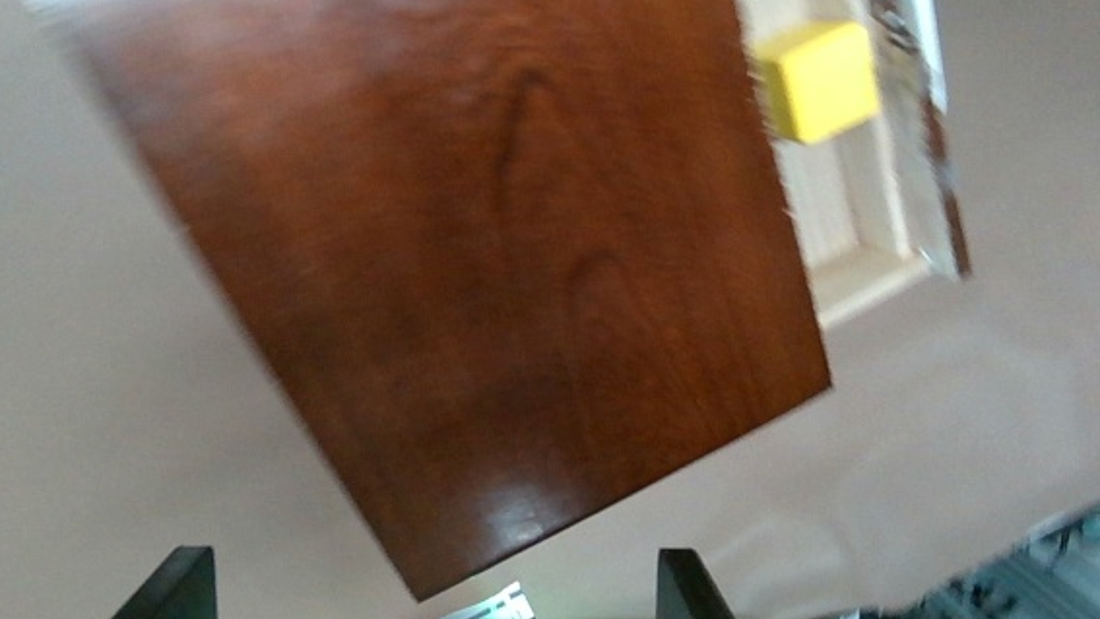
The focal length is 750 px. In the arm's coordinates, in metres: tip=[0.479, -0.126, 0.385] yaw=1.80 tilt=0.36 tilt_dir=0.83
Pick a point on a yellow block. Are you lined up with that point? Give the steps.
Yellow block: at (817, 68)
Where the gripper would land: (373, 275)
Offset right in the picture ≈ 0.242 m
Offset up in the picture ≈ 0.073 m
Picture right, in the arm's axes = (cos(yaw), sin(yaw)) = (cos(1.80), sin(1.80)) = (-0.227, 0.974)
Picture up, in the arm's axes = (-sin(yaw), cos(yaw)) = (-0.974, -0.227)
Move = offset right × picture right + offset up × picture up = 0.242 × (-0.227, 0.974) + 0.073 × (-0.974, -0.227) = (-0.126, 0.219) m
New position = tip + move = (0.479, -0.126) + (-0.126, 0.219) = (0.353, 0.093) m
Distance to move = √((-0.126)² + 0.219²) = 0.253 m
Lined up (within 0.02 m)? 0.253 ≥ 0.02, so no
